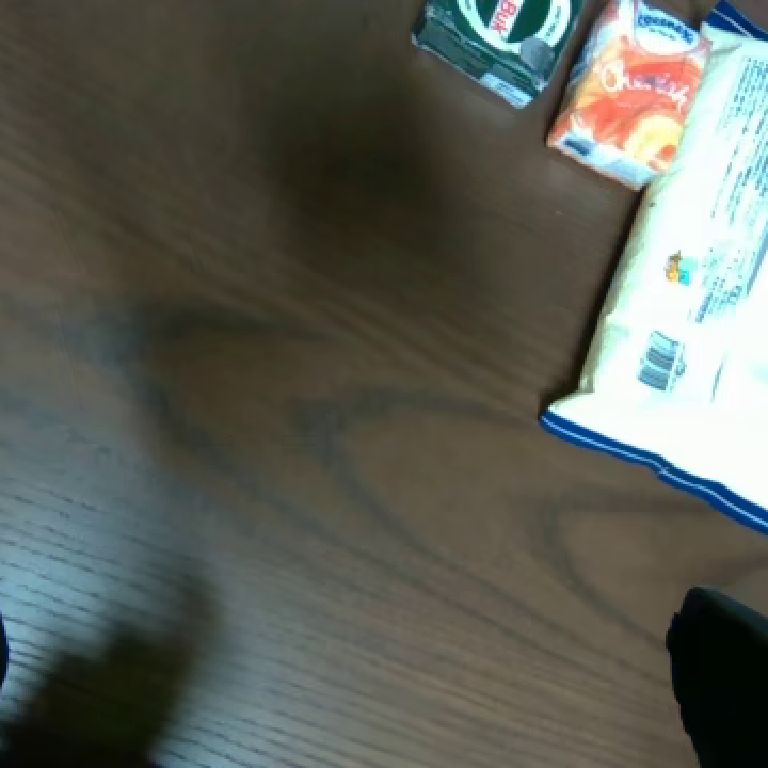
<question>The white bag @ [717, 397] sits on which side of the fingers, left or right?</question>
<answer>right</answer>
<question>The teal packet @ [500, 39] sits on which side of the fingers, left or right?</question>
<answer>right</answer>
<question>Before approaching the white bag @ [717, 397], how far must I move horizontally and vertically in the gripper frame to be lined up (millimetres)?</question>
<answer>right 165 and down 61</answer>
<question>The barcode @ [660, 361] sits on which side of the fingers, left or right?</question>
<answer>right</answer>
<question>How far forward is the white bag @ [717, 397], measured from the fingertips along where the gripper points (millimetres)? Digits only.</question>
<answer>191</answer>
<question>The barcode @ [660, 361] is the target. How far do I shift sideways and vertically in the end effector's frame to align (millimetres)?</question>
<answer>right 141 and down 48</answer>
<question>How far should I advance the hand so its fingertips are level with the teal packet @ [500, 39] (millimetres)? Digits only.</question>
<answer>255</answer>
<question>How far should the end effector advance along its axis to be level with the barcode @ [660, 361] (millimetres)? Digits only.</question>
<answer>199</answer>
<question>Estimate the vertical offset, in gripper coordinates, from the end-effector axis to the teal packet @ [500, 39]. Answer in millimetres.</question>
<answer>up 76</answer>
